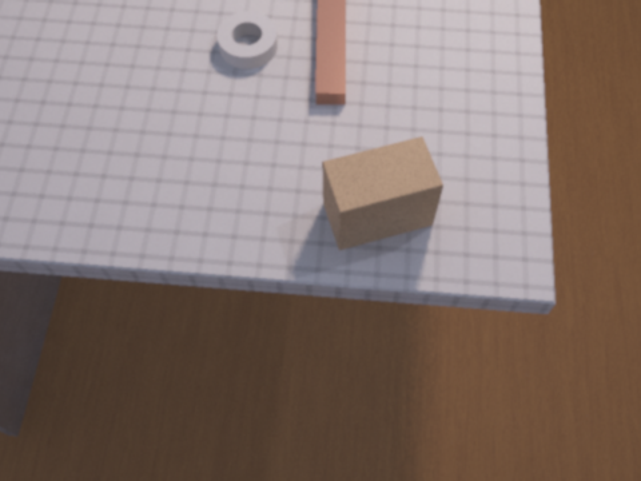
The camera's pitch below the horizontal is 64 deg.
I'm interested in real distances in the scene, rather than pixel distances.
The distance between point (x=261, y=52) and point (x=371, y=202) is 9.4 inches.
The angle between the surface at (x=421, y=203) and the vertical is 0 deg.
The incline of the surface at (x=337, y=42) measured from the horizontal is 0 deg.
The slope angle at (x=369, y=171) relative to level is 0 deg.
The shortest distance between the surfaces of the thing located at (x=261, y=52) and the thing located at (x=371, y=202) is 7.0 inches.
